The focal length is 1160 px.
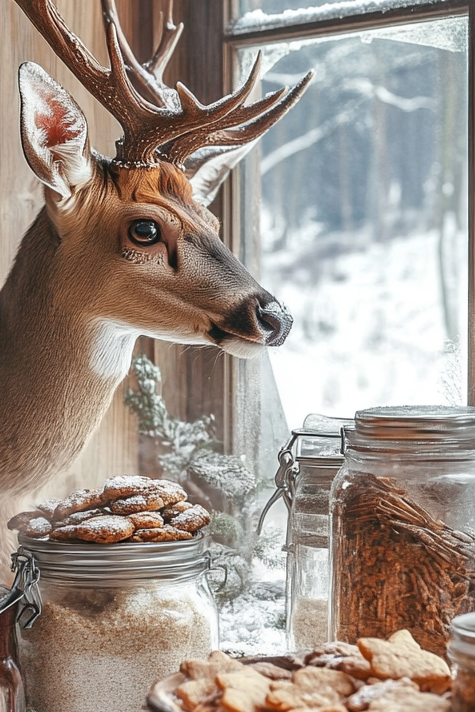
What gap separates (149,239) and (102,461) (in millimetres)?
434

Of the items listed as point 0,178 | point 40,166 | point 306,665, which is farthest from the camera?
point 0,178

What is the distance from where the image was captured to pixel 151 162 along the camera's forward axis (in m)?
1.31

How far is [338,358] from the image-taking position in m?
1.64

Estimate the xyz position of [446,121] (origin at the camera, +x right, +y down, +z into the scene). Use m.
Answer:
(0.27, -0.30, 1.48)

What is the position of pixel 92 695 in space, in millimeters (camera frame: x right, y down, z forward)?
(-139, 325, 1114)

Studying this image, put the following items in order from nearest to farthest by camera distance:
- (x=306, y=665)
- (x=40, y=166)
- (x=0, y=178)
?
(x=306, y=665) < (x=40, y=166) < (x=0, y=178)

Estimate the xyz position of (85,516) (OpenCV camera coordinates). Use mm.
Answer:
(-153, 161, 1169)

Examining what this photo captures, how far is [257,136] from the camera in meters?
1.39

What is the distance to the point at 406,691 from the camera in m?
0.96

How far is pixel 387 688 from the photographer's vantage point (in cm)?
96

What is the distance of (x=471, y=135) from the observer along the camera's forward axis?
139cm

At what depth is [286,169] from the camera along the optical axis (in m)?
1.70

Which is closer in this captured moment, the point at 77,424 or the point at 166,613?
the point at 166,613

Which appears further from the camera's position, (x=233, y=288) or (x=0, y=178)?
(x=0, y=178)

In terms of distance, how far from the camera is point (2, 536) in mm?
1378

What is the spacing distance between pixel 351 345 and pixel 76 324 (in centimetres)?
47

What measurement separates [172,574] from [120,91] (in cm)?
52

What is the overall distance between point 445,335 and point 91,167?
0.51 meters

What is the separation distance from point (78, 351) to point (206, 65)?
1.83 ft

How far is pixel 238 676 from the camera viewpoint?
976mm

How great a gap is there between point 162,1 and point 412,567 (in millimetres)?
949
